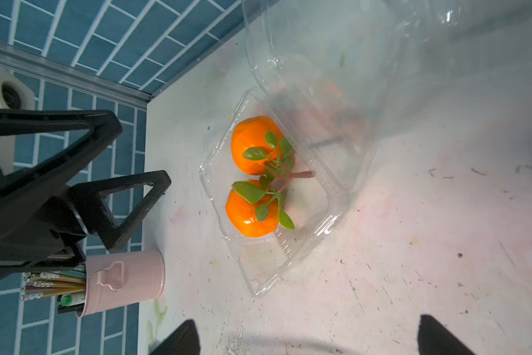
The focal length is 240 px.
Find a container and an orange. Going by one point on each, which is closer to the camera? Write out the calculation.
Container: pixel (321, 63), depth ~ 28.2 cm
Orange: pixel (250, 131), depth ~ 25.0 cm
Comparison: 25.0 < 28.2
Closer: orange
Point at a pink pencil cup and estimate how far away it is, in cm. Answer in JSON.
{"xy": [124, 278], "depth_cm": 42.4}
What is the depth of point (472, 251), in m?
0.180
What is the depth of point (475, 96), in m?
0.187
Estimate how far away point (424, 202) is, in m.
0.202
